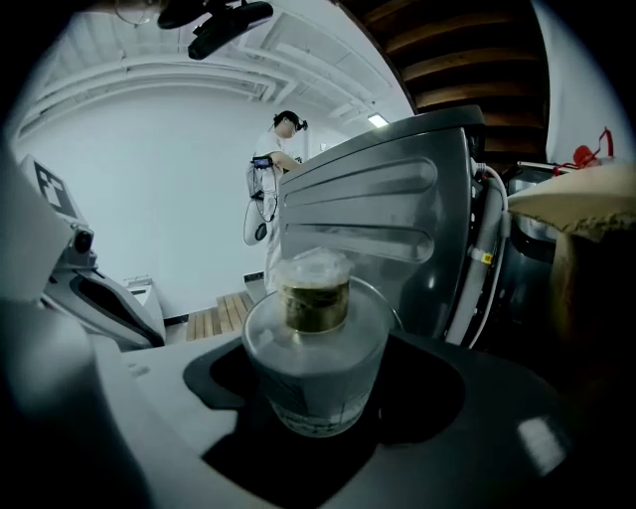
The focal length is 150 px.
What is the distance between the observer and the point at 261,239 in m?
1.469

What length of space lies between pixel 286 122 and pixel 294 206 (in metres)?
1.227

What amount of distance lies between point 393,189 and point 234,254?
5.791 feet

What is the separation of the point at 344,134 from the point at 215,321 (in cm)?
327.8

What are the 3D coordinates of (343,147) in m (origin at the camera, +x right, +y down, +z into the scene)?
(0.049, -0.200, 0.249)

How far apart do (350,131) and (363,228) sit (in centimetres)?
299.7

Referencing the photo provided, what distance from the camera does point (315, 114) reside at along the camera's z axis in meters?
1.808

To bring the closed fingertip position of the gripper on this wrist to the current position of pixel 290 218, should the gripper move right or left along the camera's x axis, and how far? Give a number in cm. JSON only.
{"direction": "left", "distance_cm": 7.6}

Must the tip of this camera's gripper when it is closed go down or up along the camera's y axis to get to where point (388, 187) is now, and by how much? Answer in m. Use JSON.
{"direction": "up", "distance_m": 0.150}

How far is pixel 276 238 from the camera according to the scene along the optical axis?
1.202 meters

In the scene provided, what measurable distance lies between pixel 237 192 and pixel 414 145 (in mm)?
1762

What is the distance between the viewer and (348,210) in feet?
0.881

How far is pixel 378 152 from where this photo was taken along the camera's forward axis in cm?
19.8

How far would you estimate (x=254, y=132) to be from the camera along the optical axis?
1423 mm

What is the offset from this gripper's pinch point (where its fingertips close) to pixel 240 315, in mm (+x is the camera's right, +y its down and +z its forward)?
(-715, 535, 1161)

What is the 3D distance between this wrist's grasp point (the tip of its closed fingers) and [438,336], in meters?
0.201

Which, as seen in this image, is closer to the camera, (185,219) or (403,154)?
(403,154)

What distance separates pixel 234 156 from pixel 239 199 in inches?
19.50

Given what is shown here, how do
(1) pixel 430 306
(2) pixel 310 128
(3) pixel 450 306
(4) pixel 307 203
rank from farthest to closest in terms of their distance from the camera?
(2) pixel 310 128 > (4) pixel 307 203 > (1) pixel 430 306 > (3) pixel 450 306

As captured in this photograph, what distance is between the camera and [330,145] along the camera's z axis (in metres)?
2.072

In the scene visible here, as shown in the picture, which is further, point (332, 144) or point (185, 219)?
point (332, 144)

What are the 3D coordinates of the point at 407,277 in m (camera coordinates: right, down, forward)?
(0.131, 0.036, 0.197)

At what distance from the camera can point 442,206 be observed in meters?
0.146

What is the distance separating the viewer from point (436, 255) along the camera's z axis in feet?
0.529

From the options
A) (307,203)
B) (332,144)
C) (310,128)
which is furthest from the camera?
(332,144)

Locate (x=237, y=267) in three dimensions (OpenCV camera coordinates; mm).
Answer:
(-948, 172, 1639)

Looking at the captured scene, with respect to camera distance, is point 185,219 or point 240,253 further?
point 240,253
